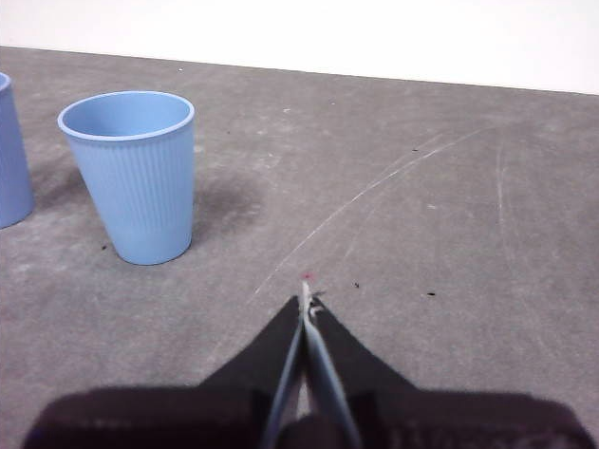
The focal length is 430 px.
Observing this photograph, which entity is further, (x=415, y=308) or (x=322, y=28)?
(x=322, y=28)

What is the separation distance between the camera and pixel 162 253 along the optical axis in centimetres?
31.4

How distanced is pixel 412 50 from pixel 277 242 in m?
0.48

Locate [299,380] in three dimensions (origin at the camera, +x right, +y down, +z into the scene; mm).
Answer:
(0, 43, 120)

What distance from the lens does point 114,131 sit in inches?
11.85

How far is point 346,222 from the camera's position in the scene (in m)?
0.37

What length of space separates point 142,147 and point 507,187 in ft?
1.12

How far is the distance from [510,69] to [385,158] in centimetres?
34.9

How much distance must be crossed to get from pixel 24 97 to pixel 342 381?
0.65 m

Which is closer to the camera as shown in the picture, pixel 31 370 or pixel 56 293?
pixel 31 370

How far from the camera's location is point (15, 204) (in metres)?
0.35

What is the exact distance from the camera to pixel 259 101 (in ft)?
1.97

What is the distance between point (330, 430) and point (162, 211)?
0.24m

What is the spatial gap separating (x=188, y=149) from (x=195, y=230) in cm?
9.3

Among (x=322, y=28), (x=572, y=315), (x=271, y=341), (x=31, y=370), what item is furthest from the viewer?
(x=322, y=28)

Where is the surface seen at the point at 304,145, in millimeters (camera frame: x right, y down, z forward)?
(5, -90, 490)

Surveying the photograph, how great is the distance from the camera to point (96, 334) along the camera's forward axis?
10.39 inches

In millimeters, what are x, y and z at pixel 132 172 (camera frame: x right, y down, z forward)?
(-103, -32, 265)

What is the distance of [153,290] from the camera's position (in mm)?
295

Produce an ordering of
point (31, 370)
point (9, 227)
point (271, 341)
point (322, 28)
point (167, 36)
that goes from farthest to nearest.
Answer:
point (167, 36) > point (322, 28) > point (9, 227) > point (31, 370) > point (271, 341)

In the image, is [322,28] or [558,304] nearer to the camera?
[558,304]

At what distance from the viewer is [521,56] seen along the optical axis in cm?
65.3

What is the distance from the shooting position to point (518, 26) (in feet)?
2.07
